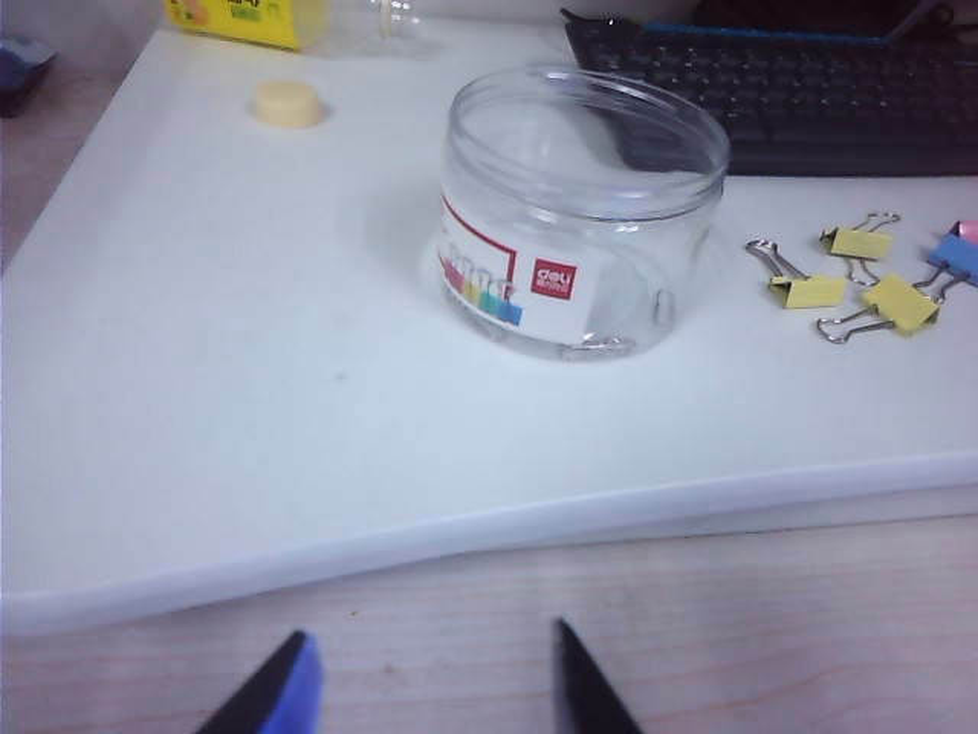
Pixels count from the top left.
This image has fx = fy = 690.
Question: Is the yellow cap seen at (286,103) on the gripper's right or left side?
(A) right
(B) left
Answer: B

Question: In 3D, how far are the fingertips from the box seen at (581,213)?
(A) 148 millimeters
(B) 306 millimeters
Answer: A

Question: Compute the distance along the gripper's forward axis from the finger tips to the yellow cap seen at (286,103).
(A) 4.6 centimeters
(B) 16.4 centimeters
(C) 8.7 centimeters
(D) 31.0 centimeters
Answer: D

